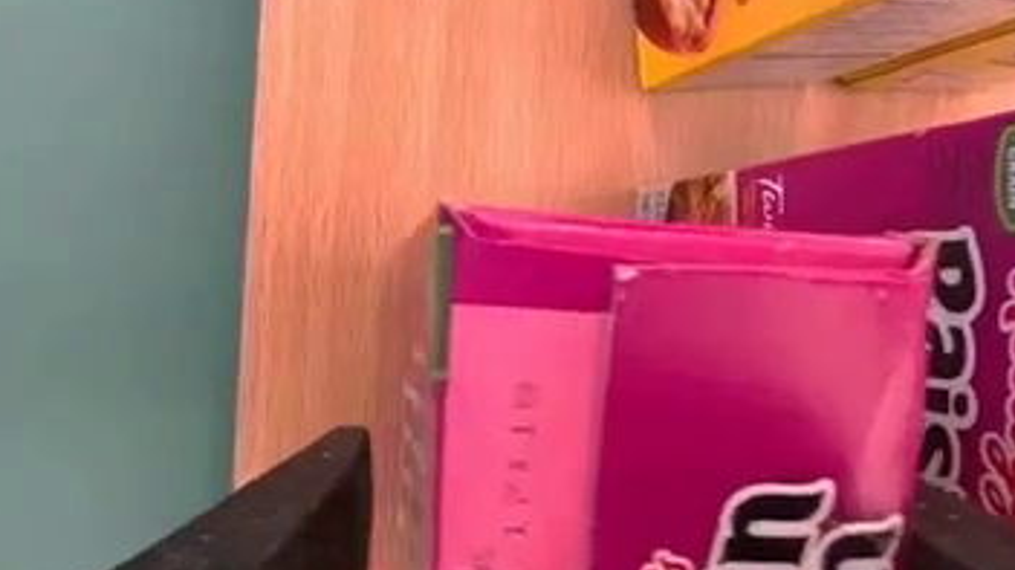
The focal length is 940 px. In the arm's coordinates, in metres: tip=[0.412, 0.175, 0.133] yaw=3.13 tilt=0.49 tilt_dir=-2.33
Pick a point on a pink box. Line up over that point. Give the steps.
Pink box: at (675, 542)
Where the gripper would land: (580, 467)
Gap right in the image: about -0.007 m (as if seen from straight overhead; perspective puts the point's pixel right of the landing spot)
Gap up in the image: about 0.000 m
Image right, in the arm's axes = (cos(yaw), sin(yaw)) = (cos(3.13), sin(3.13)) = (-1.000, 0.012)
Image up, in the arm's axes = (-sin(yaw), cos(yaw)) = (-0.012, -1.000)
Move = gap right * image right + gap up * image up = -0.007 * (-1.000, 0.012) + 0.000 * (-0.012, -1.000) = (0.007, 0.000) m
New position = tip + move = (0.412, 0.175) + (0.007, 0.000) = (0.419, 0.175) m
Distance to move = sqrt(0.007^2 + 0.000^2) = 0.007 m
Lined up before moving (within 0.02 m)? 0.007 < 0.02, so yes
